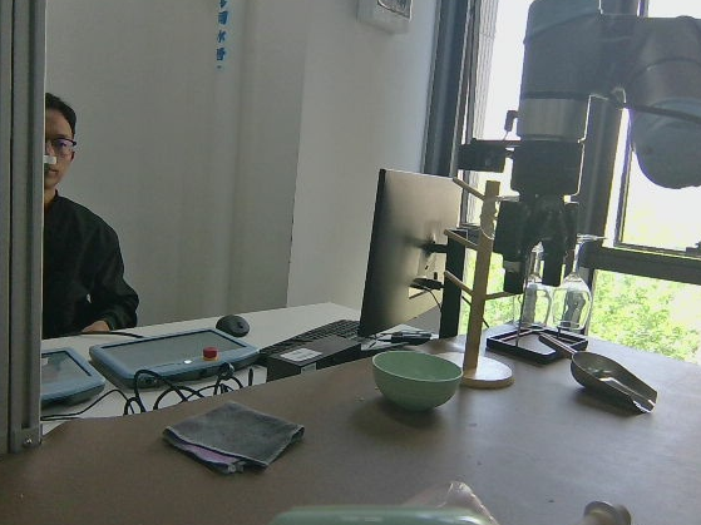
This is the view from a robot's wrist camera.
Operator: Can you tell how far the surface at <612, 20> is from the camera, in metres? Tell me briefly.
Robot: The surface at <612, 20> has a depth from the camera of 0.59 m.
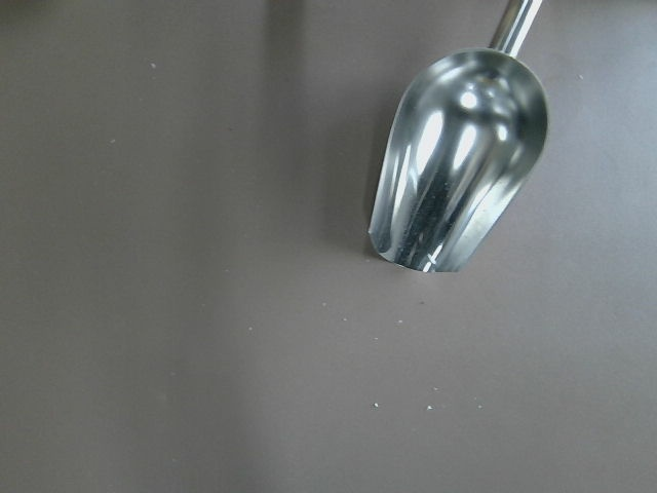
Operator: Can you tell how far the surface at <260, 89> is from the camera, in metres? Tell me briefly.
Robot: The surface at <260, 89> has a depth from the camera of 0.32 m.
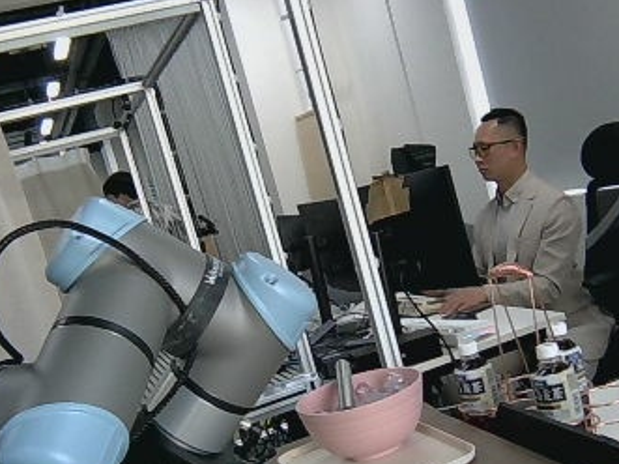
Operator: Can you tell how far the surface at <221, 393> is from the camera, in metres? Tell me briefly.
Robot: The surface at <221, 393> has a depth from the camera of 0.66 m.
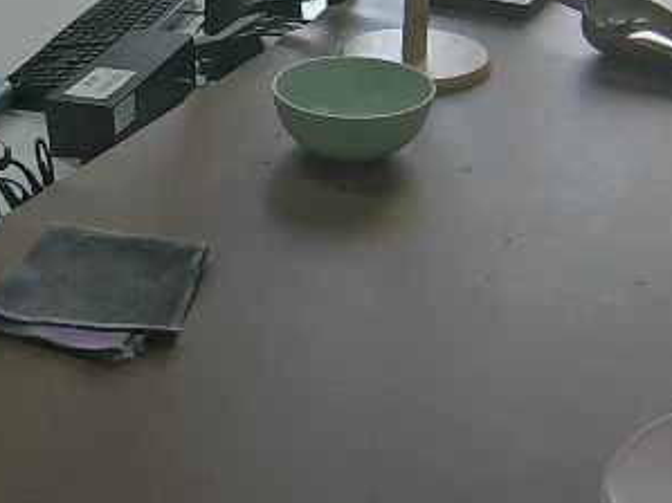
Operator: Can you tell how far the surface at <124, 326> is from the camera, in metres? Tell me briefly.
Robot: The surface at <124, 326> has a depth from the camera of 0.65 m.
